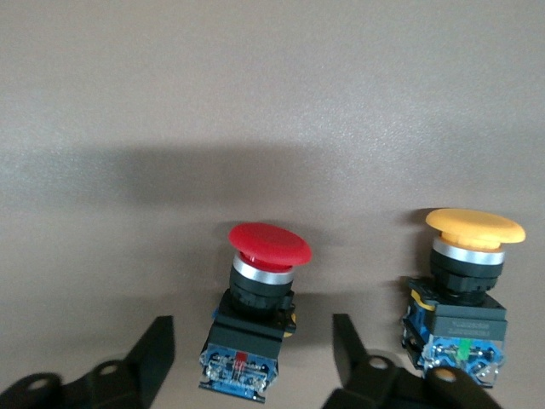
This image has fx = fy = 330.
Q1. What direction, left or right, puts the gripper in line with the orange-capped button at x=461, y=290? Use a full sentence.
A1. To line up with the orange-capped button at x=461, y=290, the gripper must shift right.

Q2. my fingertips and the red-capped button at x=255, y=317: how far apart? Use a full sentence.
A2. Measured at the fingertips, my distance to the red-capped button at x=255, y=317 is 1.7 cm.

